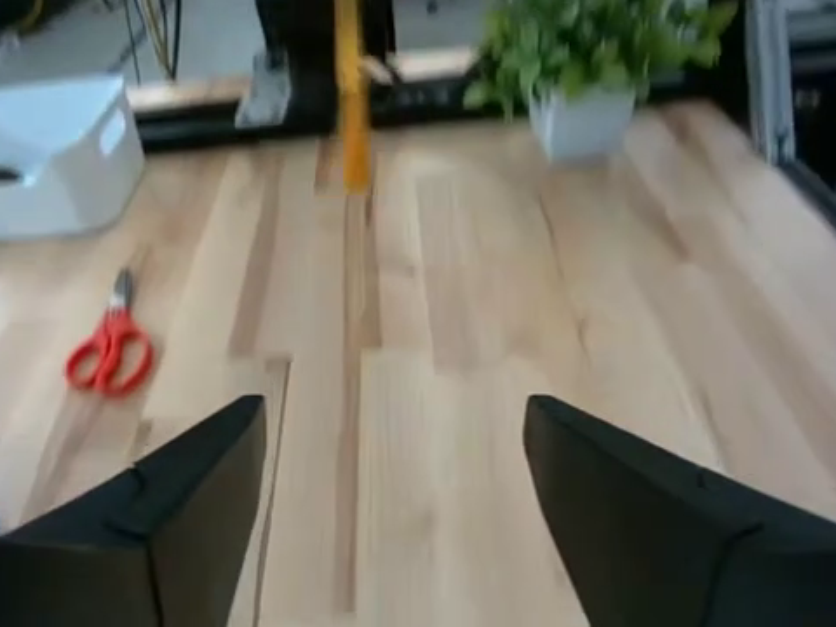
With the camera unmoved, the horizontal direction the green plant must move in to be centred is left.
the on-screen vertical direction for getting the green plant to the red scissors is down
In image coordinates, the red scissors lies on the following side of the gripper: left.
